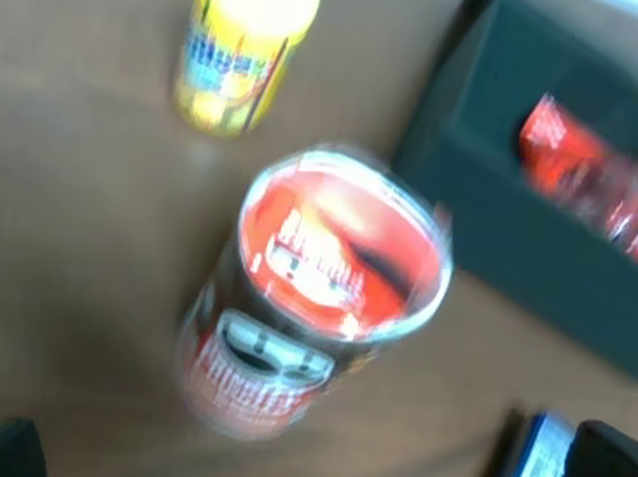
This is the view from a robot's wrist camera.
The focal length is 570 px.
Query: Should you shift left or right to be lined up with the lid at (343,245)?
Result: right
Query: How far must the fingertips go to be at the chip can at (327,282), in mm?
Result: 83 mm
Query: Please estimate how far the lid at (343,245) lies ahead of the gripper tips along its pointing axis. I need it in mm.
Result: 108 mm
